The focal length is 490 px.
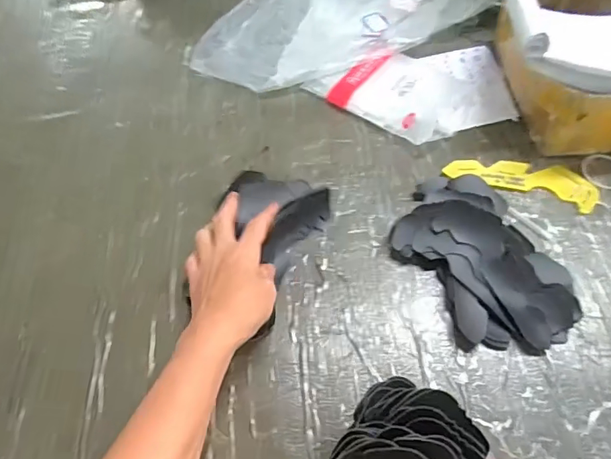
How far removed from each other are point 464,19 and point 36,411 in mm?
626

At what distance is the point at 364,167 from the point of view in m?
0.540

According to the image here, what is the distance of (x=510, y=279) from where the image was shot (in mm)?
452

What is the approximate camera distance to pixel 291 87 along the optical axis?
600 millimetres

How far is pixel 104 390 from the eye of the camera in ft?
1.392

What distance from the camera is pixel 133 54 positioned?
624 mm

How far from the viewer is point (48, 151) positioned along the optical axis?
0.538 metres

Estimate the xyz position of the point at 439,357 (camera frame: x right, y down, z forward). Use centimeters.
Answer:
(11.4, 10.9, 43.5)

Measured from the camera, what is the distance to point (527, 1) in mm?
482

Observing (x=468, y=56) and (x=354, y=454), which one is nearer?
(x=354, y=454)

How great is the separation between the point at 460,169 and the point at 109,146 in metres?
0.388

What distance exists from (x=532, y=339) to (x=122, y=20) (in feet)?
2.067

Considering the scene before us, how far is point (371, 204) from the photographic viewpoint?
20.33 inches

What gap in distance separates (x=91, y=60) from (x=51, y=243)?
0.270 meters

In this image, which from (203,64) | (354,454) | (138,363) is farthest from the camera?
(203,64)

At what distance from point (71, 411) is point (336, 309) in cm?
24.3

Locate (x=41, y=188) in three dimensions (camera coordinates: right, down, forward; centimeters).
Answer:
(-28.5, -4.4, 51.5)

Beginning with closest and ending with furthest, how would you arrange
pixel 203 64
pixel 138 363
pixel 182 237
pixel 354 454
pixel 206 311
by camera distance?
1. pixel 354 454
2. pixel 206 311
3. pixel 138 363
4. pixel 182 237
5. pixel 203 64

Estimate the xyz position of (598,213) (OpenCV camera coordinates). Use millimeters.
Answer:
(289, -16, 503)

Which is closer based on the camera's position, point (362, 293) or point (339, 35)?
point (362, 293)

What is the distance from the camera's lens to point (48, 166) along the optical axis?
52.9 centimetres

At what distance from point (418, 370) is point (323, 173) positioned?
8.76 inches

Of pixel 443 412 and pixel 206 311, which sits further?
pixel 206 311
